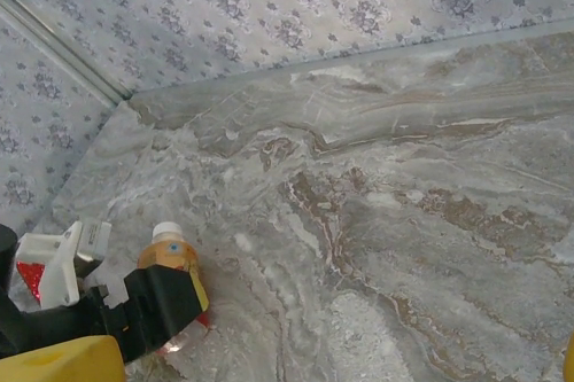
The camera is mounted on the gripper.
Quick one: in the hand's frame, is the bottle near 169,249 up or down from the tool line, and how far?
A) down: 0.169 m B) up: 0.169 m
A
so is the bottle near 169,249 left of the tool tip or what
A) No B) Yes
B
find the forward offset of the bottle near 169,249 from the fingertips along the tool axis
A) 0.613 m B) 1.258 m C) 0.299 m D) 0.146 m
C
